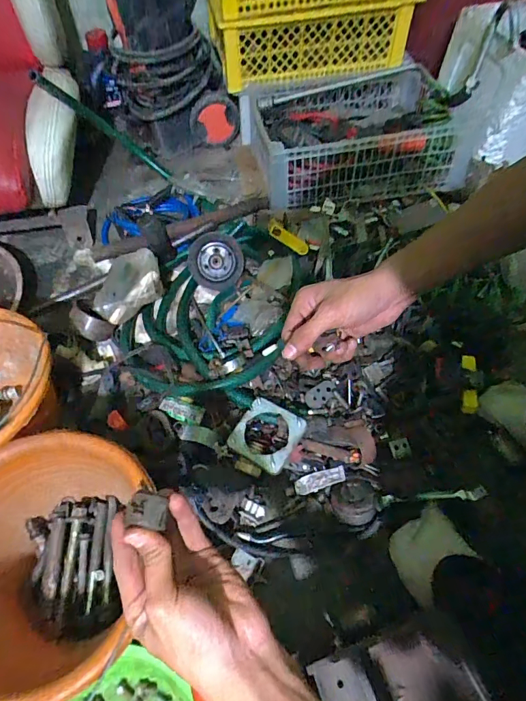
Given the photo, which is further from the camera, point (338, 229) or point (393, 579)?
point (338, 229)

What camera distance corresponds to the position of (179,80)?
0.879 m

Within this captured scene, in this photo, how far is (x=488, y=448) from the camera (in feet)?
2.004

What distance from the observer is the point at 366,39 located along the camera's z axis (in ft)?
2.839

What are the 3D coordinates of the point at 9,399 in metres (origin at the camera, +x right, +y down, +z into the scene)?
(-0.416, 0.081, 0.668)

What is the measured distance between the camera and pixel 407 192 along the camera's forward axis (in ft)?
2.825

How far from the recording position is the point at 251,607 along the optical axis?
28.3cm

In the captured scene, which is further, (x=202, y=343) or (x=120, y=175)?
(x=120, y=175)

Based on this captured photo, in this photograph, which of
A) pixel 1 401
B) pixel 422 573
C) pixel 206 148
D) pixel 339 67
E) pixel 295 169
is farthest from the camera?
pixel 206 148

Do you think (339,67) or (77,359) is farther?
(339,67)

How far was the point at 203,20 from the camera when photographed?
982 mm

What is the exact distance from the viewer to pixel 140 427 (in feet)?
2.106

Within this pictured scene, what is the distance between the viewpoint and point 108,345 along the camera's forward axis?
2.373 ft

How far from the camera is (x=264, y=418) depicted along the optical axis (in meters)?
0.622

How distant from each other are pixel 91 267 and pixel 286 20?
63.0 centimetres

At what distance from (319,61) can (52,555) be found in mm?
1040

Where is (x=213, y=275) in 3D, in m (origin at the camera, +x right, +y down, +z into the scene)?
(-0.093, -0.140, 0.764)

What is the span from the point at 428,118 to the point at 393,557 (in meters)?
0.784

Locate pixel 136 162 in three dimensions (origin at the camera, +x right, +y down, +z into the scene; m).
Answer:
(-0.298, -0.445, 0.961)

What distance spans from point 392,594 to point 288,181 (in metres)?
0.709

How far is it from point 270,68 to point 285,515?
2.963 ft

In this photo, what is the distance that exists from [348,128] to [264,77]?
233mm

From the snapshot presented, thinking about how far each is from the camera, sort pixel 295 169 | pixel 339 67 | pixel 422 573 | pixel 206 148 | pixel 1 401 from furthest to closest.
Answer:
pixel 206 148, pixel 339 67, pixel 295 169, pixel 1 401, pixel 422 573
